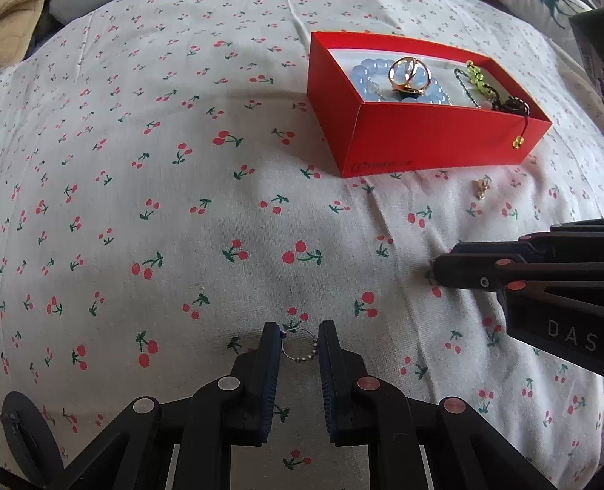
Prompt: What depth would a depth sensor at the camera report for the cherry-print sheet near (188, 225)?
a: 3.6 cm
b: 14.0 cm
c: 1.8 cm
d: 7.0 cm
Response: b

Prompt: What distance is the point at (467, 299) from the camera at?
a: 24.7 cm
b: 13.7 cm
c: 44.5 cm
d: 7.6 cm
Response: b

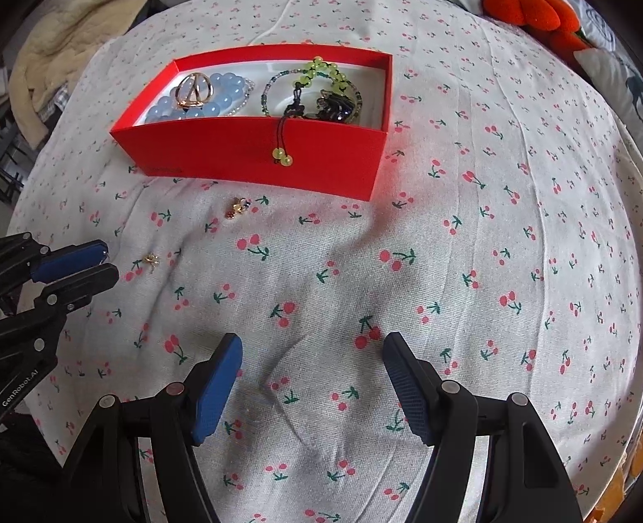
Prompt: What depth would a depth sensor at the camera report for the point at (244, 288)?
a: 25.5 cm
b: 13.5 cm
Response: b

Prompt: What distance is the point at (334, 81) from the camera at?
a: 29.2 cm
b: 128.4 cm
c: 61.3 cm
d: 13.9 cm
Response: d

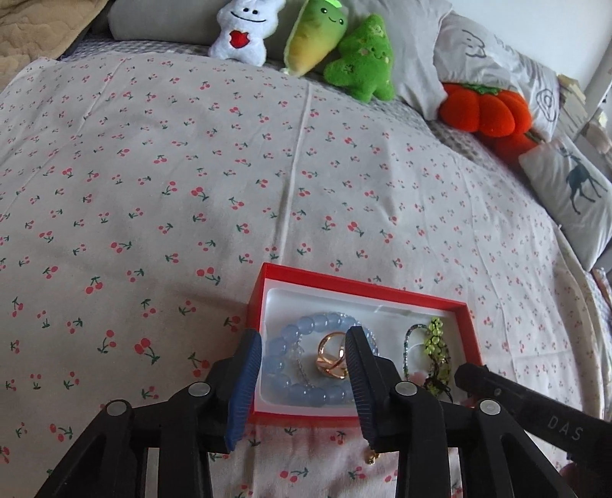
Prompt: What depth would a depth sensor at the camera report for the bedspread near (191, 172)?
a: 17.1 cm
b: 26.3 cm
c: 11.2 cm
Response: b

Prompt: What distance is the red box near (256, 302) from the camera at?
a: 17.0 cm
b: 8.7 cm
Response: a

